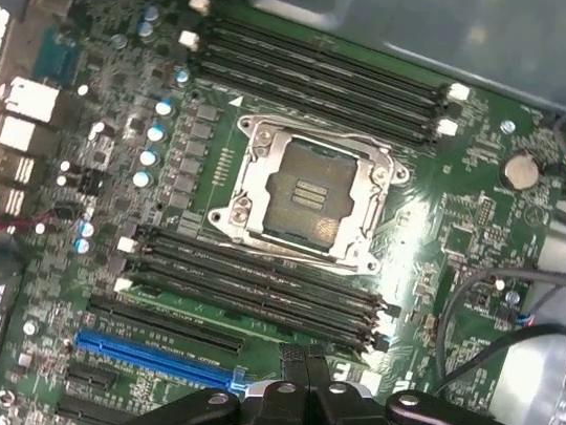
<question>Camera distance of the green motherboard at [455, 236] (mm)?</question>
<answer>Estimated at 242 millimetres.</answer>
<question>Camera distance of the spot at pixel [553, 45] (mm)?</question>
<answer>Estimated at 186 millimetres.</answer>
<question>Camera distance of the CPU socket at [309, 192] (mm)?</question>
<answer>Estimated at 237 millimetres.</answer>
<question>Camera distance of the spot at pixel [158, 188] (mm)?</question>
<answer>Estimated at 237 millimetres.</answer>
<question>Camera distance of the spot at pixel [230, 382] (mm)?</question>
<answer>Estimated at 227 millimetres.</answer>
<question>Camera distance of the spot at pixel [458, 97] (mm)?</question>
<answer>Estimated at 225 millimetres.</answer>
